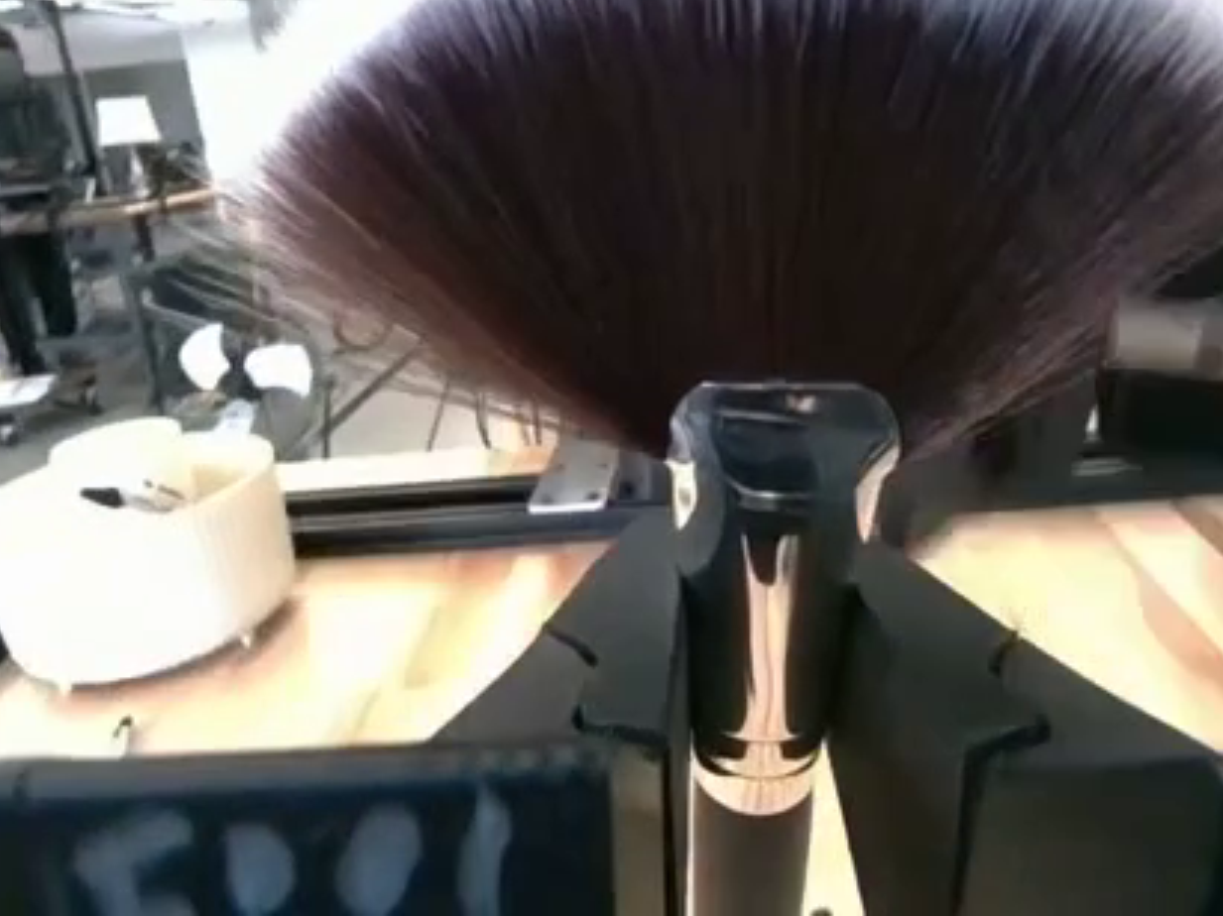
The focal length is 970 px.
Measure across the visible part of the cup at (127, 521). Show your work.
Actual size ≈ 13.2 cm
Edges: (97, 430), (176, 667)
Apparent size = √((176 - 97)² + (667 - 430)²) = 250 px
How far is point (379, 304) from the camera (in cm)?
8.0
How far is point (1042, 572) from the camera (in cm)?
51.2
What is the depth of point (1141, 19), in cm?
6.8
